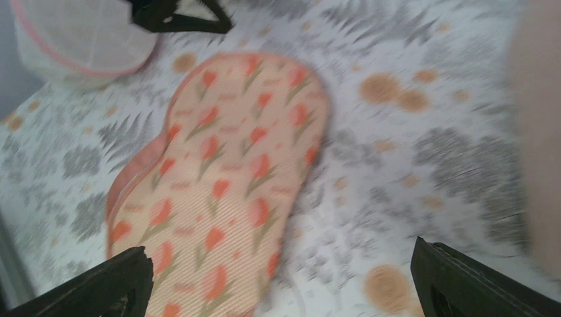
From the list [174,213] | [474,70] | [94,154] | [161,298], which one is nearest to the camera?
[161,298]

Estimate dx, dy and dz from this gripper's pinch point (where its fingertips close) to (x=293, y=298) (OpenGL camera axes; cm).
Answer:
(0.9, -9.5, -16.8)

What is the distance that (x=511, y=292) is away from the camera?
0.061 m

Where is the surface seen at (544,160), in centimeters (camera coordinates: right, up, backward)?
(22.9, 0.0, -24.6)

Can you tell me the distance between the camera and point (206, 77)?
1.167 ft

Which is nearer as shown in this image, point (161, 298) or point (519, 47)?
point (161, 298)

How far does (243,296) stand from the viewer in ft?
0.806

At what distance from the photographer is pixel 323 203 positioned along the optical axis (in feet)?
0.969

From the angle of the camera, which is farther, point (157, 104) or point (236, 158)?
point (157, 104)

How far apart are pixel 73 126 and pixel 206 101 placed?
242 mm

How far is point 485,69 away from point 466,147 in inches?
4.16

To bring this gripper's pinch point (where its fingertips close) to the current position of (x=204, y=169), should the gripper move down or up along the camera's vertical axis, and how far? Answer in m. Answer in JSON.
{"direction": "up", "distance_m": 0.025}

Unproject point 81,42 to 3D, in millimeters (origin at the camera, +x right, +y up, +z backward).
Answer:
(-271, 161, -381)

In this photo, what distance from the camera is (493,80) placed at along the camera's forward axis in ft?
1.022

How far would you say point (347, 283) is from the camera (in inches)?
10.19

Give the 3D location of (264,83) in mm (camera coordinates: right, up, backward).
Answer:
(-21, 94, -345)

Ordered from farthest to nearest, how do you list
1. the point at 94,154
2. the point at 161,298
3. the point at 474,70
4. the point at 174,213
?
the point at 94,154, the point at 474,70, the point at 174,213, the point at 161,298

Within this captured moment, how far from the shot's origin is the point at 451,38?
34.7cm

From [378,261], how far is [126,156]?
337 millimetres

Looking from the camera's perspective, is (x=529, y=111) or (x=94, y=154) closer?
(x=529, y=111)

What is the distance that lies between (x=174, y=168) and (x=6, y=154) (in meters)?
0.330

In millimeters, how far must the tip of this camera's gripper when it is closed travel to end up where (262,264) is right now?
172

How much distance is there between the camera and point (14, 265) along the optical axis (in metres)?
0.347

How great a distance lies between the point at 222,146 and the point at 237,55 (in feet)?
0.414

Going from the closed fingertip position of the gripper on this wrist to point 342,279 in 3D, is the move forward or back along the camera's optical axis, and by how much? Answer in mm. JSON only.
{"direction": "forward", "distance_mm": 166}

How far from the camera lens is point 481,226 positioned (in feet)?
0.834

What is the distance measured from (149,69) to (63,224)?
9.92 inches
